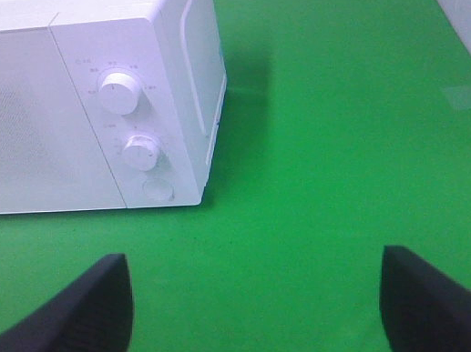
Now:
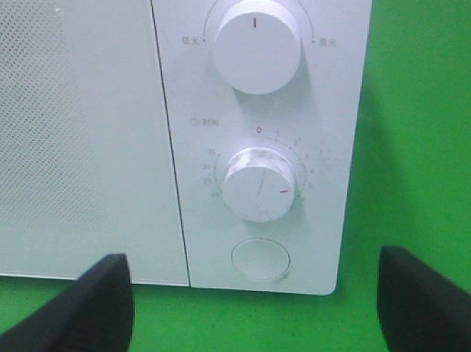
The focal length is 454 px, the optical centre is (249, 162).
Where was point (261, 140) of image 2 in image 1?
[138, 131]
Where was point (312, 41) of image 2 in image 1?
[145, 87]
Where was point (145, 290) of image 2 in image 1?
[105, 212]
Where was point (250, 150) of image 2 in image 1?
[133, 137]
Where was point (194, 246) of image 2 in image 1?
[122, 185]
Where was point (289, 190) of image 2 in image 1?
[152, 154]
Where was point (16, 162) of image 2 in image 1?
[25, 152]
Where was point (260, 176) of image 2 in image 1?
[137, 149]
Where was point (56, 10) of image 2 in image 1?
[30, 85]
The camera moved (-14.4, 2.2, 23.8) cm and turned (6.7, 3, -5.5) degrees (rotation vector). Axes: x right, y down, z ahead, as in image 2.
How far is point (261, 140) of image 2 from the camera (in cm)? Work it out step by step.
Match in image 1: (138, 131)
Lens distortion: small
Without the rotation = (138, 131) rotated by (-6.7, -3, 5.5) degrees = (114, 172)
Shift in x = 114 − 261 = -147 px
Pixels from centre = 114 − 249 = -135 px
Depth = (focal length × move right − pixels from centre × move ahead) / shift = (454 × (-14.4) − (-135) × 23.8) / (-147) = (-6537.6 − (-3213)) / (-147) = -3324.6 / (-147) = 22.6 cm
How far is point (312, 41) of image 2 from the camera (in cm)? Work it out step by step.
Match in image 1: (145, 87)
Lens distortion: small
Without the rotation = (145, 87) rotated by (-6.7, -3, 5.5) degrees = (126, 129)
Shift in x = 126 − 312 = -186 px
Pixels from centre = 126 − 249 = -123 px
Depth = (focal length × move right − pixels from centre × move ahead) / shift = (454 × (-14.4) − (-123) × 23.8) / (-186) = (-6537.6 − (-2927.4)) / (-186) = -3610.2 / (-186) = 19.4 cm
